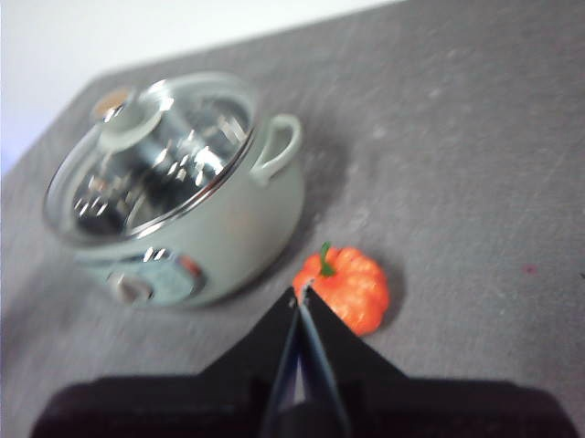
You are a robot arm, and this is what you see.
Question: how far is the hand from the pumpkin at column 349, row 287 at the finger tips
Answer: 20.3 centimeters

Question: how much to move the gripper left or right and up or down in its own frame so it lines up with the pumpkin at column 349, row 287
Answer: right 4.0 centimeters, down 10.0 centimeters

